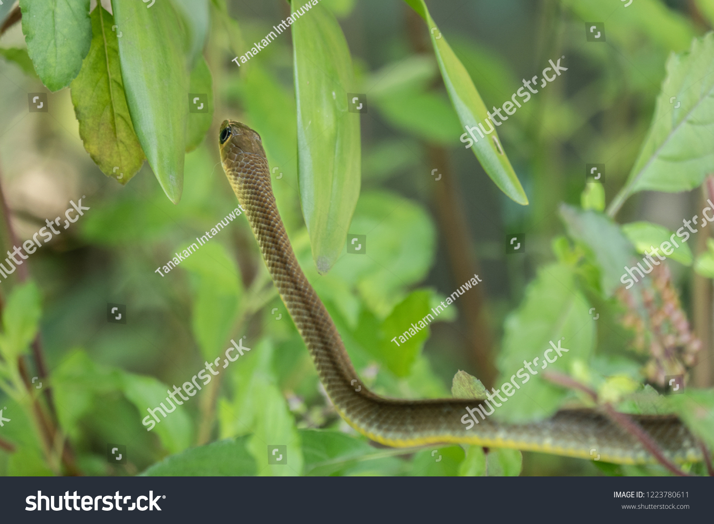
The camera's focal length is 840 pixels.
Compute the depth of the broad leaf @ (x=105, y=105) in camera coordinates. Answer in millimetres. Approximately 386 mm.
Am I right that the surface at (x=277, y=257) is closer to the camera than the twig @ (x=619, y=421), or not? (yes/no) no
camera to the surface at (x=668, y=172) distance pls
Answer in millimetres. That's 390 mm.
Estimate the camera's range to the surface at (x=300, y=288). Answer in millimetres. I'd say 427 mm.
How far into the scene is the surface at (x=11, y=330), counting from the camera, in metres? Around 0.482 m.
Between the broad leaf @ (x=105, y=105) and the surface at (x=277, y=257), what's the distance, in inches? That's roughly 4.4 in.
